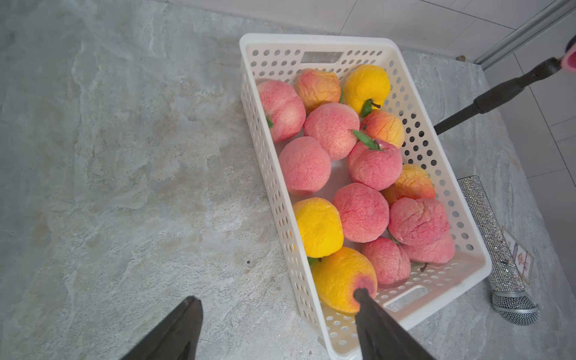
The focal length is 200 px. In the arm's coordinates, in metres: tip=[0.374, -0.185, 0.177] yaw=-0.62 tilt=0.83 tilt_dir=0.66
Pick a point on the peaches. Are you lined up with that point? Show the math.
Peaches: at (361, 211)
Going straight down, the gripper lands at: (241, 274)
Error right in the image ≈ 0.128 m
Error up in the image ≈ 0.065 m
Image right, in the arm's axes = (cos(yaw), sin(yaw)) = (cos(-0.62), sin(-0.62)) = (0.814, -0.581)
Image up, in the arm's axes = (-sin(yaw), cos(yaw)) = (0.581, 0.814)
Move = error right · image right + error up · image up = 0.128 · (0.814, -0.581) + 0.065 · (0.581, 0.814) = (0.142, -0.021) m
Target = tip + move = (0.374, -0.185) + (0.142, -0.021) = (0.516, -0.206) m
Length of the move = √(0.142² + (-0.021)²) = 0.144 m
Lined up (within 0.02 m)? 0.144 ≥ 0.02, so no
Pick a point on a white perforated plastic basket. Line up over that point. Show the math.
White perforated plastic basket: at (314, 40)
Going straight down, the gripper lands at: (241, 274)
Error right in the image ≈ 0.069 m
Error up in the image ≈ 0.269 m
Image right, in the arm's axes = (cos(yaw), sin(yaw)) = (cos(-0.62), sin(-0.62)) = (0.814, -0.581)
Image up, in the arm's axes = (-sin(yaw), cos(yaw)) = (0.581, 0.814)
Move = error right · image right + error up · image up = 0.069 · (0.814, -0.581) + 0.269 · (0.581, 0.814) = (0.212, 0.179) m
Target = tip + move = (0.374, -0.185) + (0.212, 0.179) = (0.586, -0.006) m
Length of the move = √(0.212² + 0.179²) = 0.277 m
Lined up to begin with (within 0.02 m)? 0.277 ≥ 0.02, so no
